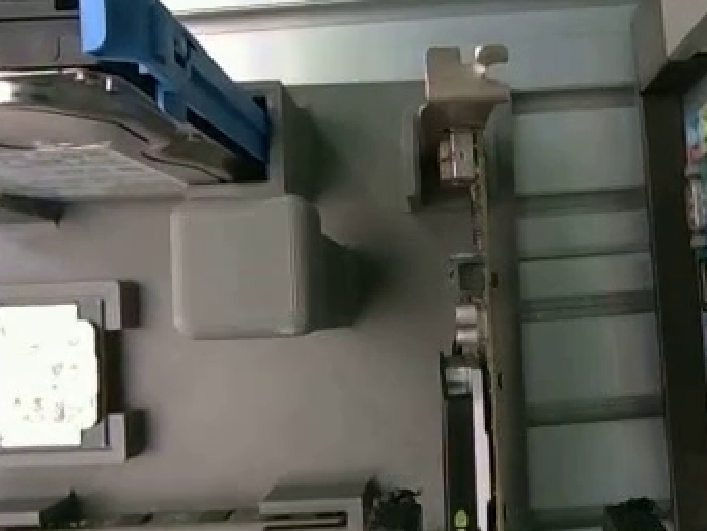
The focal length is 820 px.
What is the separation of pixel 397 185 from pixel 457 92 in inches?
4.78

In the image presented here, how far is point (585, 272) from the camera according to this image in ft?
0.990

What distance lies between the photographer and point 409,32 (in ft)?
1.032

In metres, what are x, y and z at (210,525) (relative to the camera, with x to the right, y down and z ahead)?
(-0.049, 0.090, 0.290)

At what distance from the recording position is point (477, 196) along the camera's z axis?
9.00 inches

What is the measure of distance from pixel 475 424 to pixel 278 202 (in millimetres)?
92

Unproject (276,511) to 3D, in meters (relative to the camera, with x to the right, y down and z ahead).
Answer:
(-0.026, 0.084, 0.284)

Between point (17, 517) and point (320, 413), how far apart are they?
0.350 ft

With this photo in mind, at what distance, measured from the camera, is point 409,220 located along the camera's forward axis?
1.001 ft

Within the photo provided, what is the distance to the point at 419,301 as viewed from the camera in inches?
11.94

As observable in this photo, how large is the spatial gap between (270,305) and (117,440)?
16.1cm

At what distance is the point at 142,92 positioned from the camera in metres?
0.179

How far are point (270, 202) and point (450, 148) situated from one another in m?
0.079

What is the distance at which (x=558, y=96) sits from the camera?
30.6 cm

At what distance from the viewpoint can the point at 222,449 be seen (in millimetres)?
310

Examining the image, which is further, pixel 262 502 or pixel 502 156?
pixel 502 156

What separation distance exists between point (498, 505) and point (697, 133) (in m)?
0.143

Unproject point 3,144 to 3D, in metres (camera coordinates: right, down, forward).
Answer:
(-0.083, -0.029, 0.209)

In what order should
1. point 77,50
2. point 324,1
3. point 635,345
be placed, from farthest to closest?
point 324,1
point 635,345
point 77,50

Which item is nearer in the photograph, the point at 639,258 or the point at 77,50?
the point at 77,50

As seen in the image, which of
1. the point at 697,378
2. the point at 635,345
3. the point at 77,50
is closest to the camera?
the point at 77,50

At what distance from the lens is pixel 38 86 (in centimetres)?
17.0
